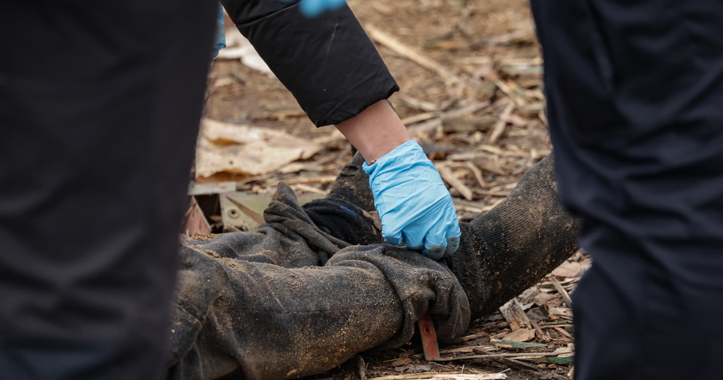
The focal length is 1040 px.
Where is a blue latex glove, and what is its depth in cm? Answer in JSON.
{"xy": [413, 201], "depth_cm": 102.1}
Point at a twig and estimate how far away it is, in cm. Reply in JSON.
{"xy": [499, 355], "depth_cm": 96.3}
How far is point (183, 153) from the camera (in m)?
0.640
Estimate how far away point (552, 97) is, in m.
0.683
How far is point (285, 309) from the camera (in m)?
0.886
